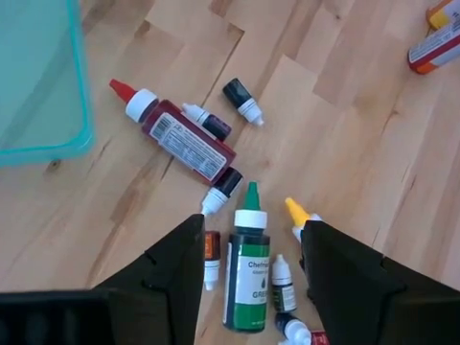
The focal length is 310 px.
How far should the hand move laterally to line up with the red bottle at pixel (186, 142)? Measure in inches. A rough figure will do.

2 in left

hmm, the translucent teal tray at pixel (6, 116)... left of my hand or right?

left

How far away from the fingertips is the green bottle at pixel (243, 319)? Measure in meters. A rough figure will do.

~0.16 m

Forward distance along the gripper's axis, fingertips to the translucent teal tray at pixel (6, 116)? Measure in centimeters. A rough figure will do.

~16 cm

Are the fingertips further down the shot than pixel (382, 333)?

no

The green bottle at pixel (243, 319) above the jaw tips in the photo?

no

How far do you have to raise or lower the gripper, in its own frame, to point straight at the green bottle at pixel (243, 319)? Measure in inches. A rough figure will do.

5 in down

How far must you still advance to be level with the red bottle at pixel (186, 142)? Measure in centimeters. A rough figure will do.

~15 cm

